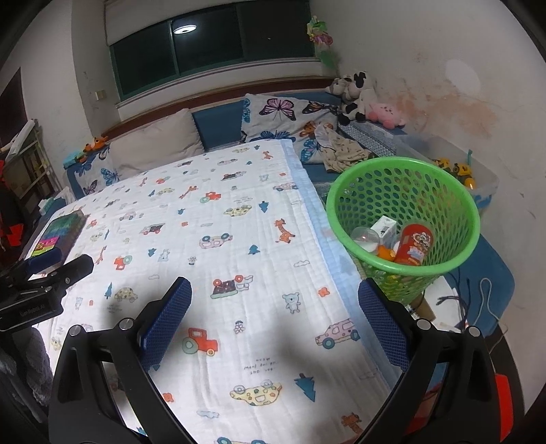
- closest to lens, the spot at (267, 345) or the spot at (302, 203): spot at (267, 345)
- farther target (the spot at (229, 180), the spot at (275, 201)): spot at (229, 180)
- the spot at (238, 246) vs the spot at (313, 52) nearer: spot at (238, 246)
